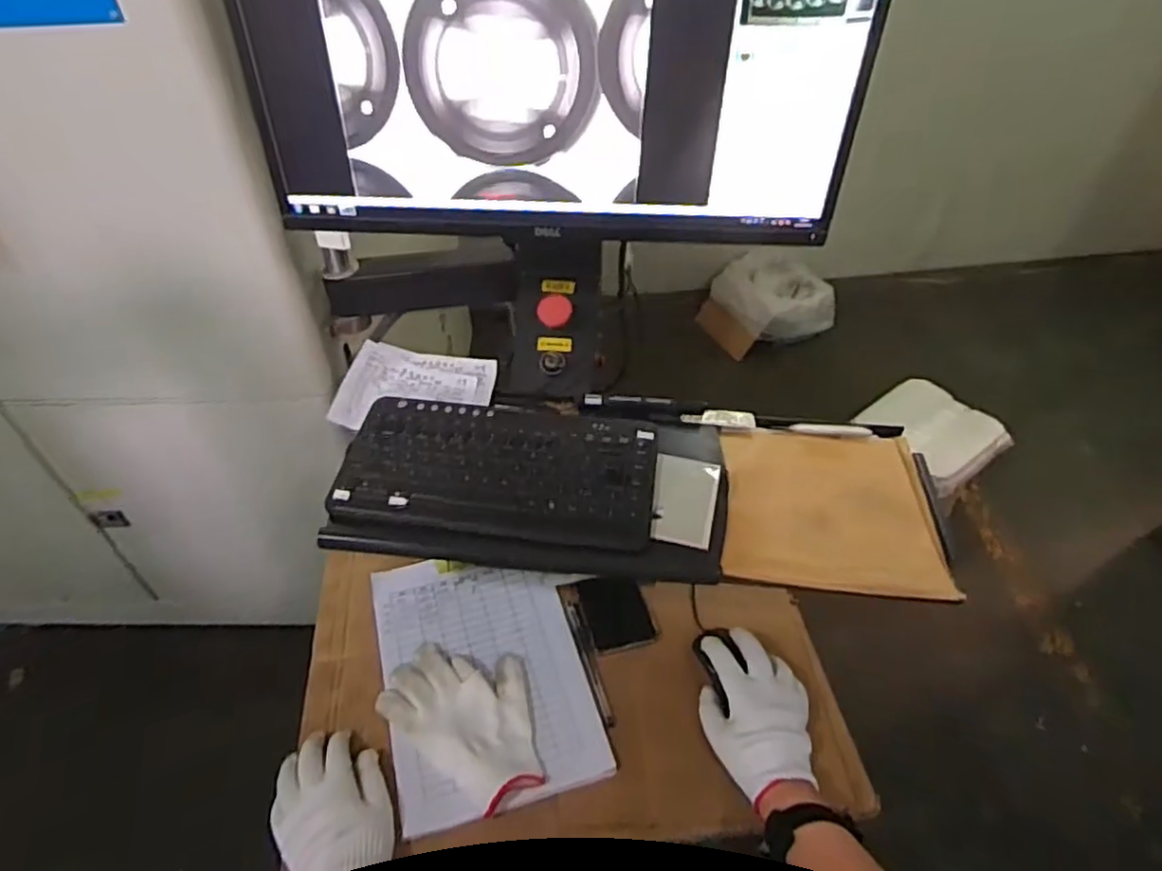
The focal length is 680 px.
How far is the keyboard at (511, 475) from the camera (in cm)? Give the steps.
Edge pixels: (344, 454), (653, 490)
Real span across the view ≈ 32.0 cm
Span in the image = √((653 - 344)² + (490 - 454)²) = 311 px
Distance from the camera = focal length · real span / span in the image = 680 · 32.0 / 311 = 70.0 cm
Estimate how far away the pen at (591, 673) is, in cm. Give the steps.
Edge pixels: (570, 602), (613, 727)
Real span across the view ≈ 14.6 cm
Span in the image = √((613 - 570)² + (727 - 602)²) = 132 px
Distance from the camera = focal length · real span / span in the image = 680 · 14.6 / 132 = 75.2 cm
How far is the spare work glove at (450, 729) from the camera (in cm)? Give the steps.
Edge pixels: (416, 655), (544, 783)
Real span across the view ≈ 19.1 cm
Span in the image = √((544 - 416)² + (783 - 655)²) = 181 px
Distance from the camera = focal length · real span / span in the image = 680 · 19.1 / 181 = 71.8 cm
